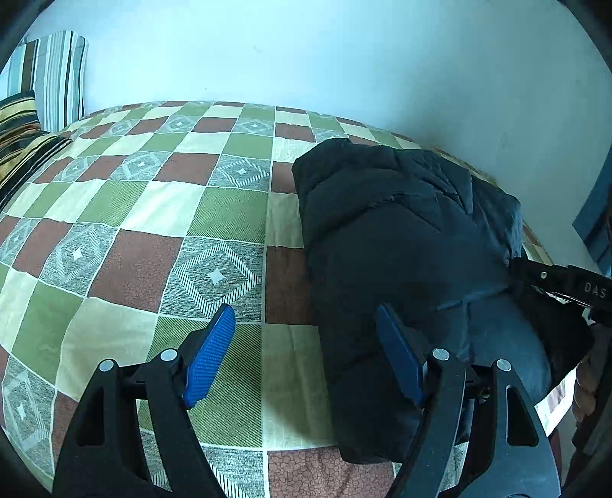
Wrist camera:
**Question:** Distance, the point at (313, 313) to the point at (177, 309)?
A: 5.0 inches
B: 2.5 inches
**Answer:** A

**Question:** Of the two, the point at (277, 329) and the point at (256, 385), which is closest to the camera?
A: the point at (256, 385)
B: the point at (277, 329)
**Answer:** A

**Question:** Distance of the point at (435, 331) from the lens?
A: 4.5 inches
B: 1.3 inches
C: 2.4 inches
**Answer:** A

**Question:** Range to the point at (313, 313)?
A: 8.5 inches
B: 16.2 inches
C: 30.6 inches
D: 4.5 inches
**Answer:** A

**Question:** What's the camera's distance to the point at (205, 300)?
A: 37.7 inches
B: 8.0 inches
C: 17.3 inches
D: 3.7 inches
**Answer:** B

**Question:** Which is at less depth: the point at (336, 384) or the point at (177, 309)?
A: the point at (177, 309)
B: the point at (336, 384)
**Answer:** B

